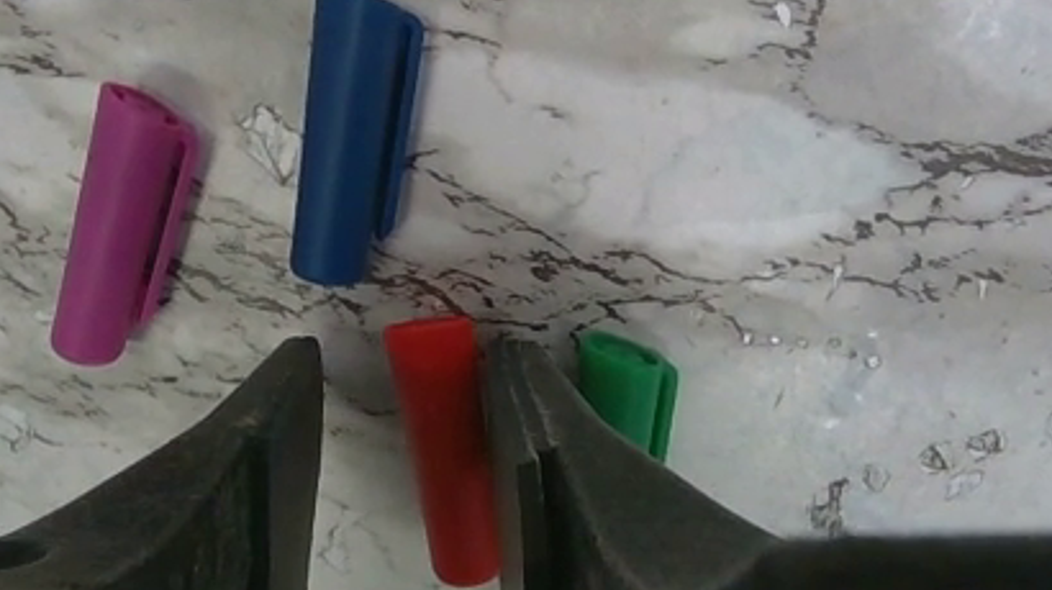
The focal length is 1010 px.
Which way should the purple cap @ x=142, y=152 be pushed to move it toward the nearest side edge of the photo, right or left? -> Left
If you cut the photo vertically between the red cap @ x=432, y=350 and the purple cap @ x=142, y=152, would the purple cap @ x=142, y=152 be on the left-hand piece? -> Yes
